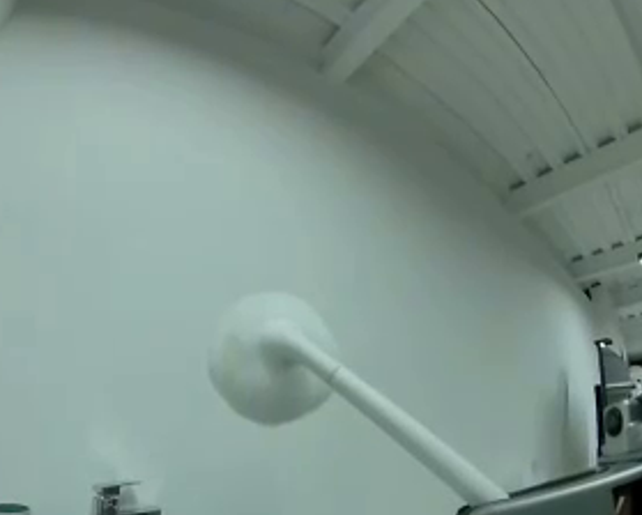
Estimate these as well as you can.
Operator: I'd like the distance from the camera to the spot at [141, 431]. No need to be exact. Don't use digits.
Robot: Sixty-eight centimetres.
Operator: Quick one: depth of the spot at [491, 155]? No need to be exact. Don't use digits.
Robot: Three hundred twelve centimetres.
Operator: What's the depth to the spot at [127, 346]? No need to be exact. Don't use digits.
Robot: Seventy-six centimetres.
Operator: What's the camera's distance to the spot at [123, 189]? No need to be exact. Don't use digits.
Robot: Ninety-five centimetres.
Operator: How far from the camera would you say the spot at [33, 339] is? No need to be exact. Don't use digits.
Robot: Sixty-two centimetres.
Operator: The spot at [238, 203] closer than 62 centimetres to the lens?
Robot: No.
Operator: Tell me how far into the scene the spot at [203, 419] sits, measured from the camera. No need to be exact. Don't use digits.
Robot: Seventy-nine centimetres.
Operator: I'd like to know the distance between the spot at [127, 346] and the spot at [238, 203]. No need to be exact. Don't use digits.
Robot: Sixty-two centimetres.
